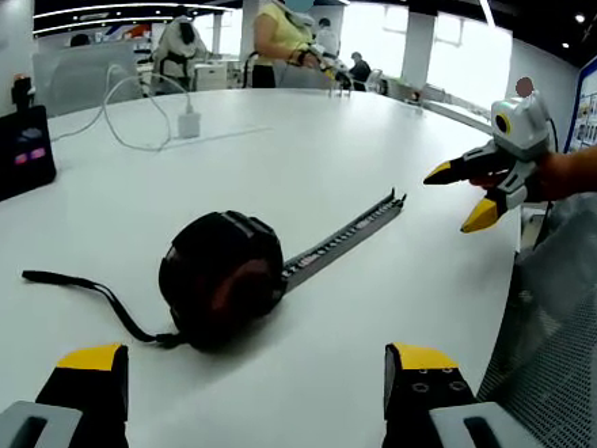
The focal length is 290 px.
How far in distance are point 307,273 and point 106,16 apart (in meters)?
7.486

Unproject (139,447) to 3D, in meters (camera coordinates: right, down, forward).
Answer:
(-0.093, 0.141, 0.117)

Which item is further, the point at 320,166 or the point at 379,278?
the point at 320,166

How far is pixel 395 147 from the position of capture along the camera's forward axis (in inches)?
28.71

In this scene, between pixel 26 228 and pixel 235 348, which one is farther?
pixel 26 228

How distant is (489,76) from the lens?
390.6cm

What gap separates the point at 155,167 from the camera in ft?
1.412

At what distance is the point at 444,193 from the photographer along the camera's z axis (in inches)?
20.15

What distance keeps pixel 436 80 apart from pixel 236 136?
559.1 centimetres

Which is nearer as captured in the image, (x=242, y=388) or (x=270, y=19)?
(x=242, y=388)

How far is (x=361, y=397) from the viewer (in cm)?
17.6

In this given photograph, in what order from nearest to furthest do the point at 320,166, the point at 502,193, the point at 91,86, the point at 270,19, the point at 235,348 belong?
1. the point at 235,348
2. the point at 502,193
3. the point at 320,166
4. the point at 91,86
5. the point at 270,19

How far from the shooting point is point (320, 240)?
32.4 centimetres

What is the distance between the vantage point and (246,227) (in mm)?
173

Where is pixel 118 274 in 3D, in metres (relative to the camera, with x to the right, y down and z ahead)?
(-0.168, 0.050, 0.230)

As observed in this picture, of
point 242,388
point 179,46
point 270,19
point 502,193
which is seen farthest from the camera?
point 179,46

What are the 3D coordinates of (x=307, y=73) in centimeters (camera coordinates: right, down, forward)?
(7.2, -90.0, 157.1)

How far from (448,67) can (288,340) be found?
597.1 centimetres

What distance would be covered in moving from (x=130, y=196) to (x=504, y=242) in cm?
57.4

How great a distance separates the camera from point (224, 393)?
0.545ft

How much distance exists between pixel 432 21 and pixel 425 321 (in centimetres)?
616.2

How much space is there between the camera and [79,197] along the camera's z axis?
0.322 m

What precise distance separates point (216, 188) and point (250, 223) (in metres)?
0.236
